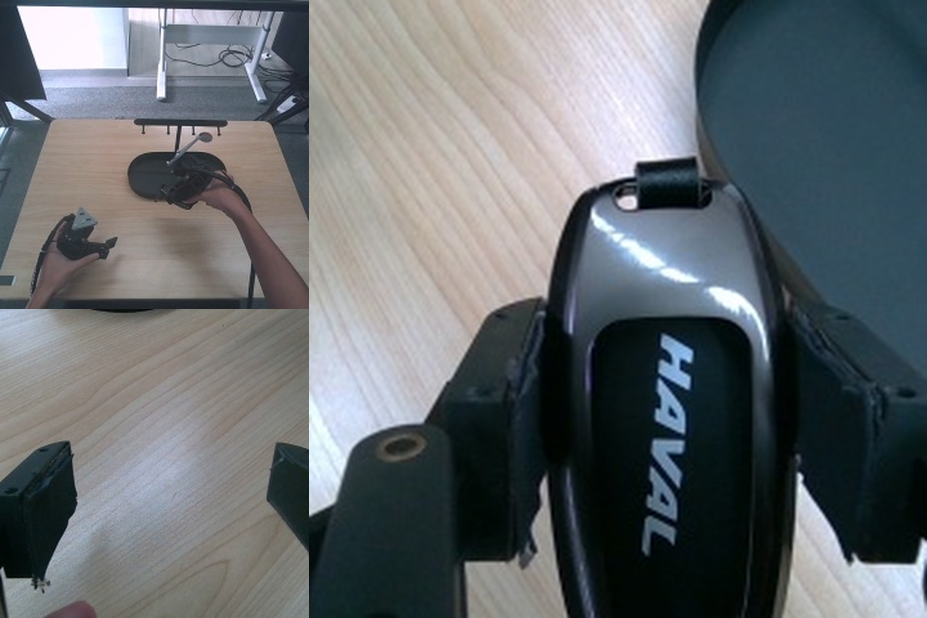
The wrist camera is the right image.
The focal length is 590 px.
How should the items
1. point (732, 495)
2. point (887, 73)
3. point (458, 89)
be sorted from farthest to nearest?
point (458, 89) > point (887, 73) > point (732, 495)

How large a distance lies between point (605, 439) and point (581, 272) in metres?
0.024

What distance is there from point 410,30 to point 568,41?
0.072 metres

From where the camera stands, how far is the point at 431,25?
10.07 inches

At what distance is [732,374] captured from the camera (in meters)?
0.080

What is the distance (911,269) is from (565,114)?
0.147m

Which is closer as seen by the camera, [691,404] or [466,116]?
[691,404]

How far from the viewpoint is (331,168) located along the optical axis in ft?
0.817

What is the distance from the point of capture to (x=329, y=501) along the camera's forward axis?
22.3 centimetres

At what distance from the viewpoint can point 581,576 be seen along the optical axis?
0.272 feet

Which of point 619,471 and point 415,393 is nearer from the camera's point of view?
point 619,471

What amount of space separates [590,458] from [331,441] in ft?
0.601

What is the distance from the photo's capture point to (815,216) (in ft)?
0.721

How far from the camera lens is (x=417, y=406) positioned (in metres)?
0.225

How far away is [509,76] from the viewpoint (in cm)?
24.6

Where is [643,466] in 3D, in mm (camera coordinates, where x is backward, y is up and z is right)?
(-82, -22, 4)

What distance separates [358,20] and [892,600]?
31.6 centimetres

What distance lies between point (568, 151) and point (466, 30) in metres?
0.075

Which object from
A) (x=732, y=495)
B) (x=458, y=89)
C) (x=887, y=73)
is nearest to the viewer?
(x=732, y=495)

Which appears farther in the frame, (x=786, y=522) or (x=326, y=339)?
(x=326, y=339)

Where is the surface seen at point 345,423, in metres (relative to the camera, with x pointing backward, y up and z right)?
(-0.227, -0.045, -0.107)

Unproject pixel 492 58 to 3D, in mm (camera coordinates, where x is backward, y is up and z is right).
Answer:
(-249, 107, -53)

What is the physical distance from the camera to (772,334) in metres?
0.081
